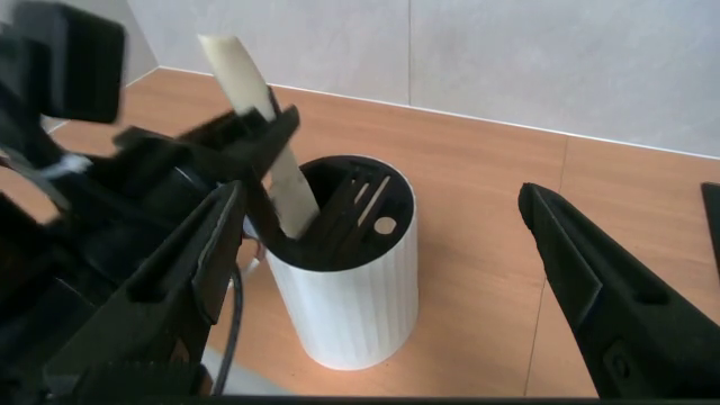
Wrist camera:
The distance from the camera to point x=467, y=174 comes out to 26 inches.
The distance of point x=493, y=369 from point x=713, y=164 is about 21 inches.
When point x=347, y=372 and point x=307, y=297 are compared by camera distance, the farther is point x=347, y=372.
The distance of point x=347, y=372 from point x=622, y=224 is about 18 inches.
As for point x=713, y=164 and point x=493, y=369, the farther away is point x=713, y=164.
The camera depth at point x=439, y=117 is 30 inches.
